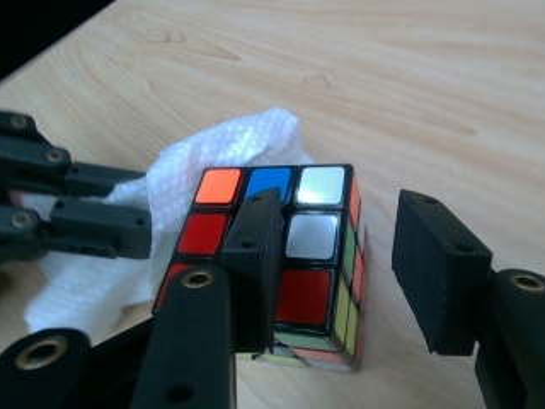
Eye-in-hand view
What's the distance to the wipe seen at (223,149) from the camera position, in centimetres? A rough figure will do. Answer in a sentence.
The depth of the wipe seen at (223,149) is 14 centimetres.

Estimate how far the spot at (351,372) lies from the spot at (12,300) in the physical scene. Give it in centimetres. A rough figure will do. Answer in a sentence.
The distance from the spot at (12,300) to the spot at (351,372) is 19 centimetres.

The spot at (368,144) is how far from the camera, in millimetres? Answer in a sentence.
From where the picture was taken, the spot at (368,144) is about 194 millimetres away.

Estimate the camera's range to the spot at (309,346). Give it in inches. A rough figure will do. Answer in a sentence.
Along the camera's viewing axis, the spot at (309,346) is 4 inches out.

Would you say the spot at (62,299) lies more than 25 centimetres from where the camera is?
No.

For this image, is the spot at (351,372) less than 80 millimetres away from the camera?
No.

